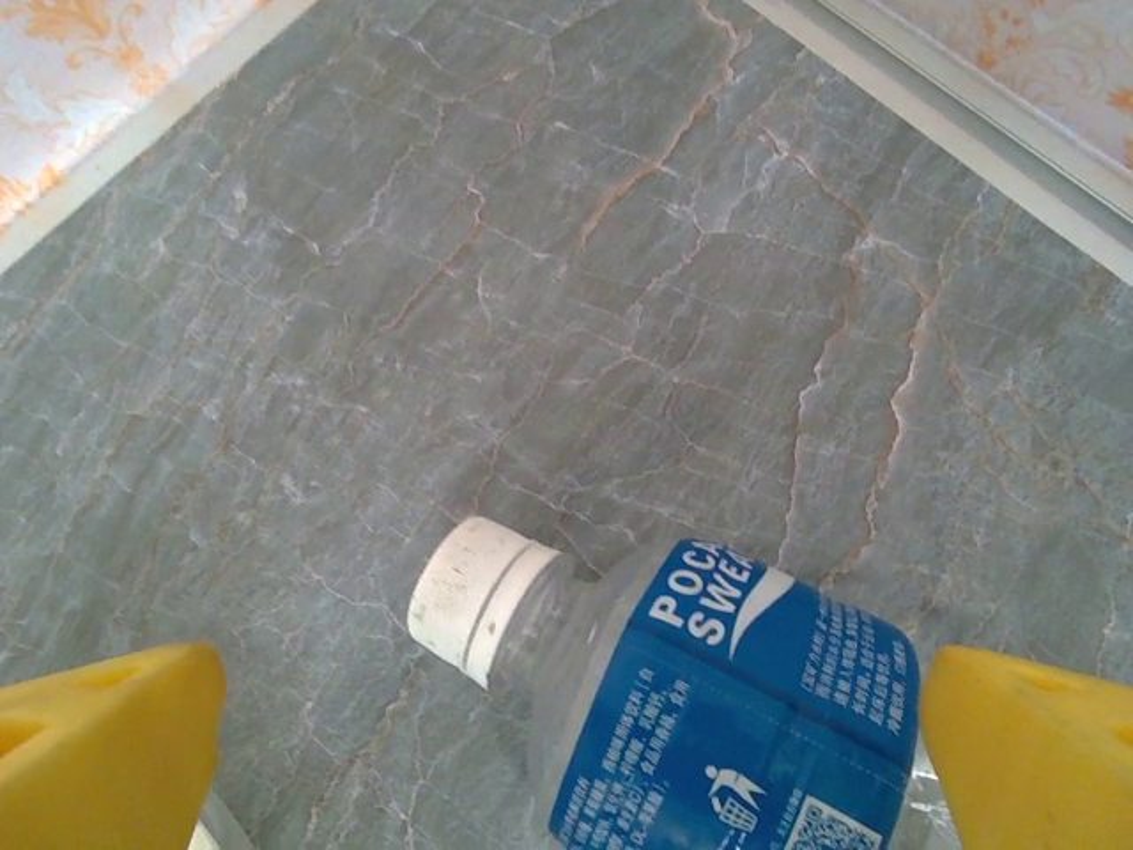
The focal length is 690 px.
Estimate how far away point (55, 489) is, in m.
0.216
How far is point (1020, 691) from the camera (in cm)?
7.6
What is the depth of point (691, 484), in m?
0.177
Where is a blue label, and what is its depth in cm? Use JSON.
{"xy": [753, 718], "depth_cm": 10.3}
